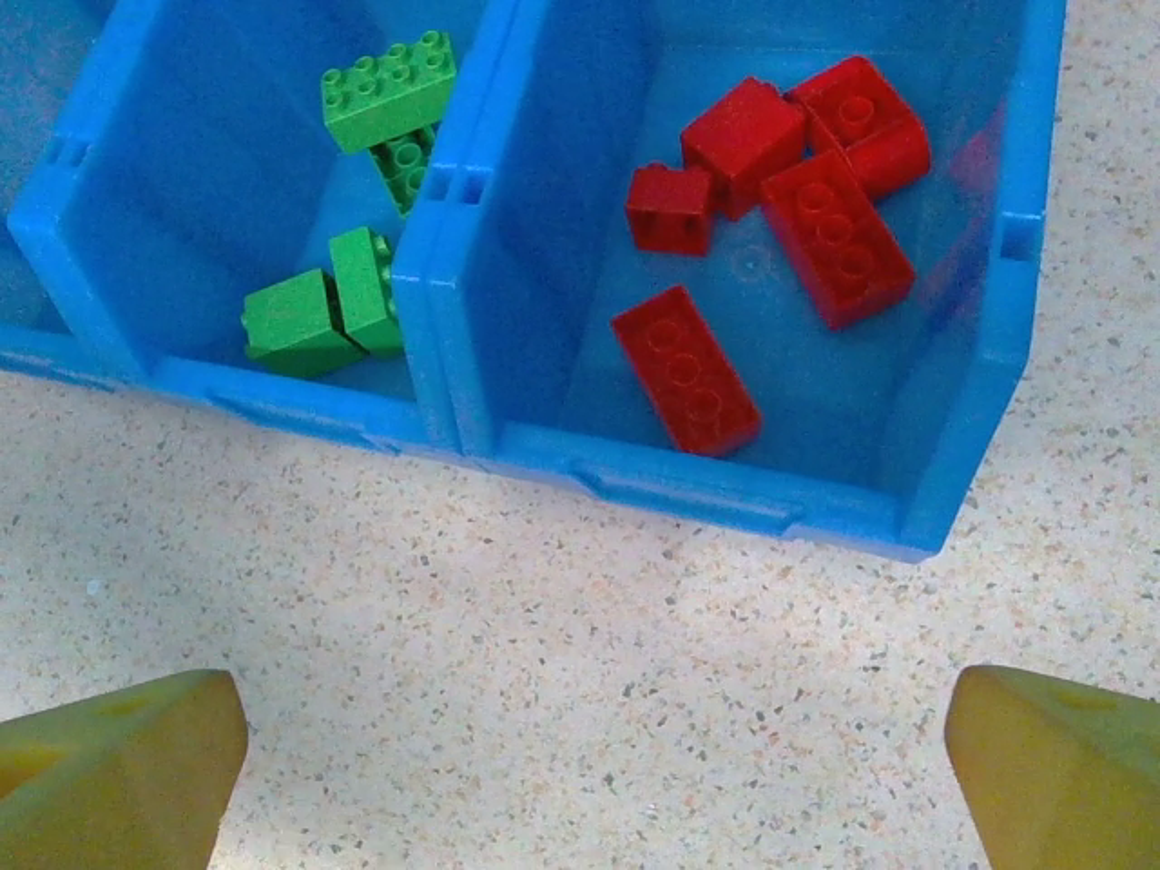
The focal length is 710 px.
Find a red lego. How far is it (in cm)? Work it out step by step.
Position in the image: (751, 136)
Endpoints: (709, 110), (772, 173)
Span in the image = √((772 - 709)² + (173 - 110)²) = 89 px
True span ≈ 3.6 cm
Distance = focal length × true span / span in the image = 710 × 3.6 / 89 = 28.7 cm
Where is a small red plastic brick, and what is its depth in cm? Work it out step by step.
Position in the image: (702, 403)
Endpoints: (646, 300), (729, 451)
Span in the image = √((729 - 646)² + (451 - 300)²) = 172 px
True span ≈ 6.6 cm
Distance = focal length × true span / span in the image = 710 × 6.6 / 172 = 27.2 cm
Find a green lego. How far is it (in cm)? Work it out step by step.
Position in the image: (392, 95)
Endpoints: (379, 58), (407, 131)
Span in the image = √((407 - 379)² + (131 - 58)²) = 78 px
True span ≈ 3.4 cm
Distance = focal length × true span / span in the image = 710 × 3.4 / 78 = 30.9 cm
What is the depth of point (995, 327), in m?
0.160
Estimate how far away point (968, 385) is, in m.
0.165
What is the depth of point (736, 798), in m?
0.244
